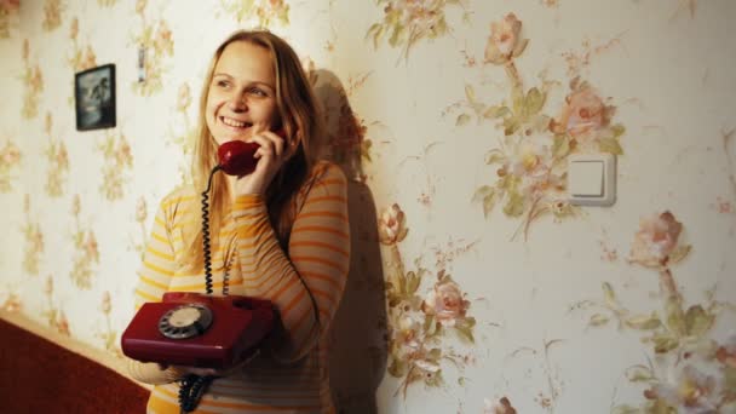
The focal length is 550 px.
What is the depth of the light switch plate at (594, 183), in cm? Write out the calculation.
Opposite edges: (591, 154), (591, 206)
Actual span parallel to the image plane: about 7.7 cm
Span in the image = 206 - 154 = 52 px
Distance from the camera = focal length * actual span / span in the image = 550 * 7.7 / 52 = 81.4 cm
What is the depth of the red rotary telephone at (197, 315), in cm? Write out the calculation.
Opposite edges: (256, 142), (143, 362)
Actual span parallel to the image plane: about 37.9 cm
Span in the image = sqrt((256 - 143)^2 + (362 - 142)^2) = 247 px
Distance from the camera = focal length * actual span / span in the image = 550 * 37.9 / 247 = 84.4 cm
